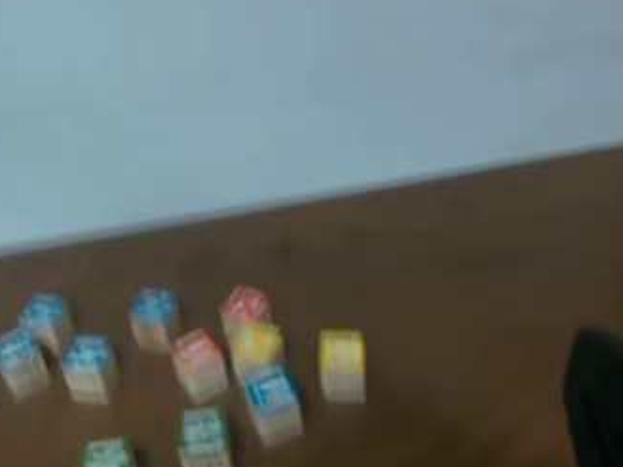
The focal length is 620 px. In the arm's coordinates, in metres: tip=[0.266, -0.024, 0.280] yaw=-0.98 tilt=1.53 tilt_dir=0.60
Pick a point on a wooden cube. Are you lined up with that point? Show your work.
Wooden cube: at (196, 352)
Spot straight below the gripper: below the image
Error right in the image ≈ -0.067 m
Error up in the image ≈ 0.276 m
Image right, in the arm's axes = (cos(yaw), sin(yaw)) = (cos(-0.98), sin(-0.98)) = (0.557, -0.830)
Image up, in the arm's axes = (-sin(yaw), cos(yaw)) = (0.830, 0.557)
Move = error right × image right + error up × image up = -0.067 × (0.557, -0.830) + 0.276 × (0.830, 0.557) = (0.192, 0.209) m
Goal = tip + move = (0.266, -0.024) + (0.192, 0.209) = (0.458, 0.185) m
Length of the move = √(0.192² + 0.209²) = 0.284 m
Lined up (within 0.02 m)? 0.284 ≥ 0.02, so no
